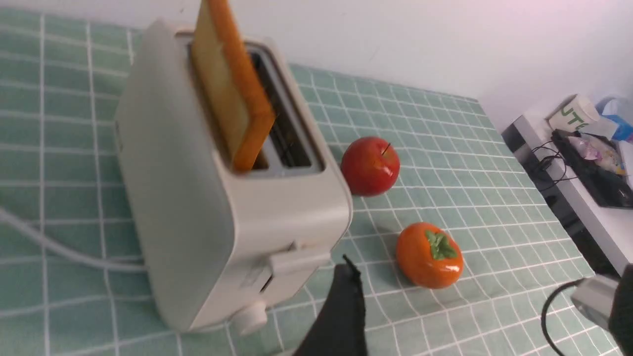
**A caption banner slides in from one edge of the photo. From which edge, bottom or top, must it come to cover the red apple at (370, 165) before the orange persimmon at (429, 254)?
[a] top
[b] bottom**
a

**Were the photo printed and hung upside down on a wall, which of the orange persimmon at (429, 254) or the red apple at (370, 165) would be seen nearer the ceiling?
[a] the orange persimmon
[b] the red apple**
a

